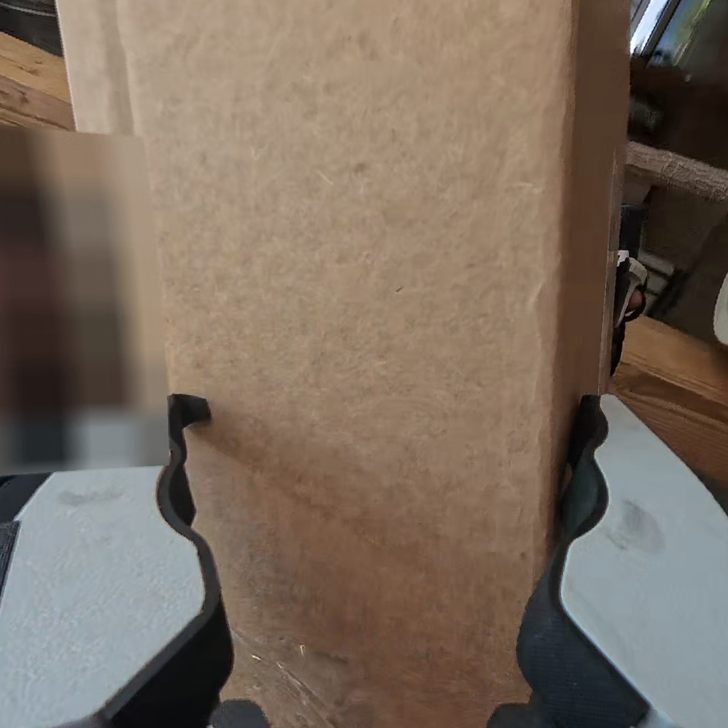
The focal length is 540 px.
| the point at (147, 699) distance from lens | 6.0 cm |
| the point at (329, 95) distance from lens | 9.8 cm |
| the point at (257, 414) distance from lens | 11.7 cm |
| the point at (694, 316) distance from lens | 362.7 cm |
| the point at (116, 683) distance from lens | 5.9 cm |
